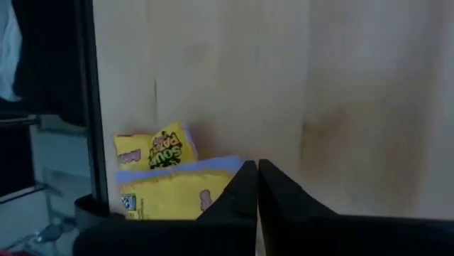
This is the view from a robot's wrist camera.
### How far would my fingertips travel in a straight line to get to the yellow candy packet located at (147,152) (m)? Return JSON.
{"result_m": 0.063}

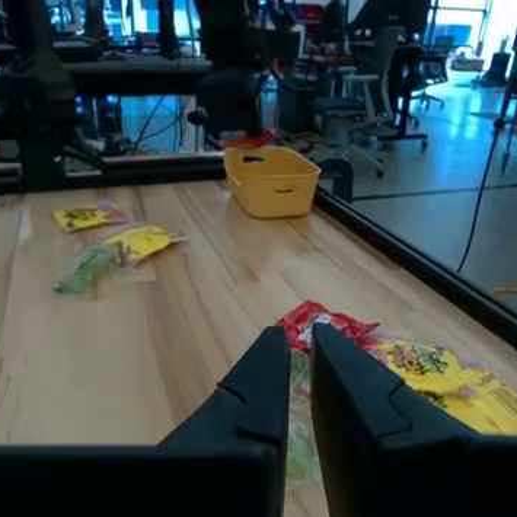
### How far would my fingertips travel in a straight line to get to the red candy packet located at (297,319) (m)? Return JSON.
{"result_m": 0.281}

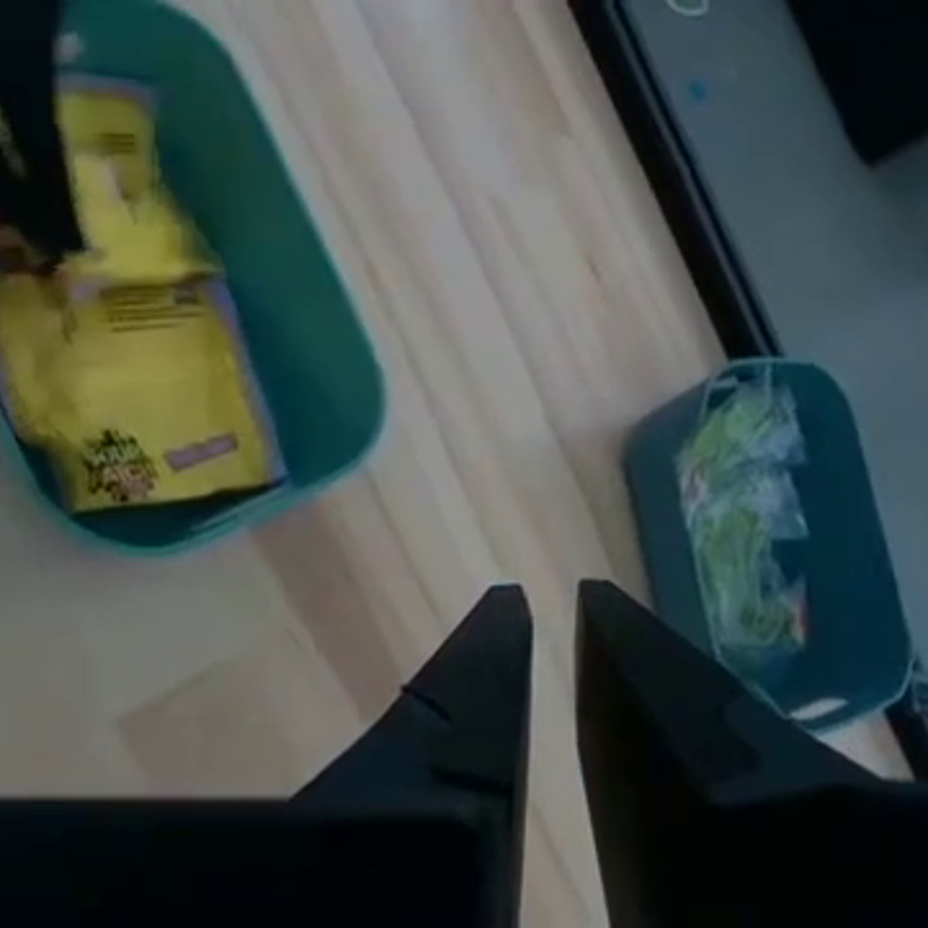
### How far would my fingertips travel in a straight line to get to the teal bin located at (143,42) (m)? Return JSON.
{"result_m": 0.232}

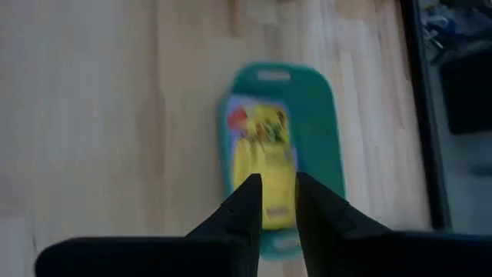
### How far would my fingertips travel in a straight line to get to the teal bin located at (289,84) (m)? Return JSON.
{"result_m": 0.152}

